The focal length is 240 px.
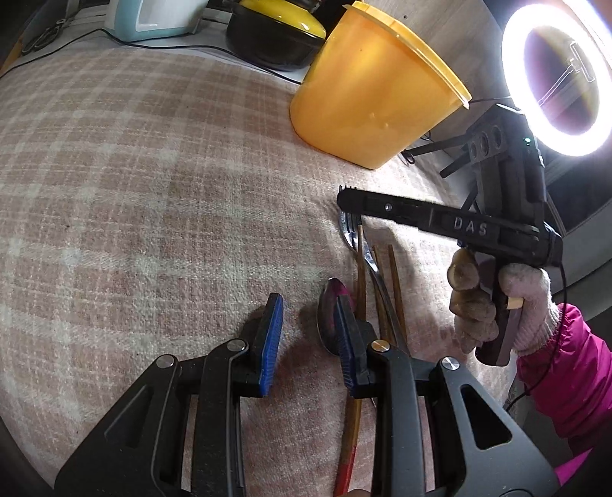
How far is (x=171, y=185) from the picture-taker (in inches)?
4.95

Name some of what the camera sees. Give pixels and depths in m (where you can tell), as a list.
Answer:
- lit ring light (558, 77)
- pink sleeve (574, 375)
- checked tablecloth (152, 183): 0.119 m
- red-tipped chopstick (350, 450)
- pale blue appliance (149, 19)
- yellow lid (284, 14)

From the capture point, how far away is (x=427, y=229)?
0.123 metres

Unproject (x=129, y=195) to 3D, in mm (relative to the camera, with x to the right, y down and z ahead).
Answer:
(-104, -27, 108)

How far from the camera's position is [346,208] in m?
0.172

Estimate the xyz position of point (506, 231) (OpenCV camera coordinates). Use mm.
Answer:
(112, -6, 98)

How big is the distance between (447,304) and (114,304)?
0.292 meters

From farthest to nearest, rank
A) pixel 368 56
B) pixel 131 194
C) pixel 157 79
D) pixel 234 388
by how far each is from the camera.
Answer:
pixel 157 79 → pixel 368 56 → pixel 131 194 → pixel 234 388

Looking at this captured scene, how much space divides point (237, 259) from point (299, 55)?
29.9 centimetres

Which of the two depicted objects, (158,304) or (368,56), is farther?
(368,56)

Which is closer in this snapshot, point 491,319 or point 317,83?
point 491,319

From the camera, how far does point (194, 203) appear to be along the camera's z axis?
13.0 cm

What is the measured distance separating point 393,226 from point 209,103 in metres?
0.214

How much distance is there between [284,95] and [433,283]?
0.901 ft

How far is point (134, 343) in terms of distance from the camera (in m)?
0.081

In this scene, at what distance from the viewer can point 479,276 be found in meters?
0.139

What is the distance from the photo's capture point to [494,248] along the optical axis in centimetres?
10.2

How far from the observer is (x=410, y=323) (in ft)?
0.592
